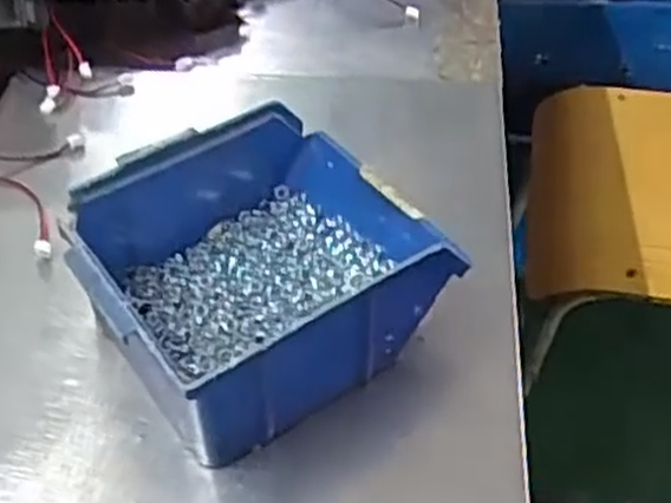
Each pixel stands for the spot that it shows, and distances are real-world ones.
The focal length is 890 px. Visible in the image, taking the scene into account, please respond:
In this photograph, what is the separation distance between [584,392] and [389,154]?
2.292ft

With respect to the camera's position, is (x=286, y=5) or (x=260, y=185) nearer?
(x=260, y=185)

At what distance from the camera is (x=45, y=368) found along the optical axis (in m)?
0.395

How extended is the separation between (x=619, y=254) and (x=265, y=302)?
0.787 metres

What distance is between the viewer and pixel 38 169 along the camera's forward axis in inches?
19.02

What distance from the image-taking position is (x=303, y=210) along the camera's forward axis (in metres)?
0.437

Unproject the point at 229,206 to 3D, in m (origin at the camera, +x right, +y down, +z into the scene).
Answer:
(-0.052, -0.022, 0.433)

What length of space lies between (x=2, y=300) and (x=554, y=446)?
86.3cm

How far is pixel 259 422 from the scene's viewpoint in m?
0.352

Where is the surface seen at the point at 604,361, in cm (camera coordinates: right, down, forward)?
(32.5, 13.4, 107.1)

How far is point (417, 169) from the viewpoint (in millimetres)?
491

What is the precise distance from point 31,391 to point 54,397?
13mm

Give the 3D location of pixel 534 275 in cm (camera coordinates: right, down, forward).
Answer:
(25.8, 3.1, 115.0)

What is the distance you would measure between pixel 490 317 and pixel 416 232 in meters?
0.065

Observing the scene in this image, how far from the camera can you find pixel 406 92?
53.5 cm

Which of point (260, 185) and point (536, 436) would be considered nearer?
point (260, 185)

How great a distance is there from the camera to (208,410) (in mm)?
322

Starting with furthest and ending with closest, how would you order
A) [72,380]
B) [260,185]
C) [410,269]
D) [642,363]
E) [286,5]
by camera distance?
1. [642,363]
2. [286,5]
3. [260,185]
4. [72,380]
5. [410,269]

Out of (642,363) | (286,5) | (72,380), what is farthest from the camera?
(642,363)

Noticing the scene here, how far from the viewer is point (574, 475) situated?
1146mm

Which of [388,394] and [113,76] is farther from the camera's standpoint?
[113,76]

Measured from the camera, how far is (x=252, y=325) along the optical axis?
40.1 cm

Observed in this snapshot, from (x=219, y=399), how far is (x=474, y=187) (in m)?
0.214
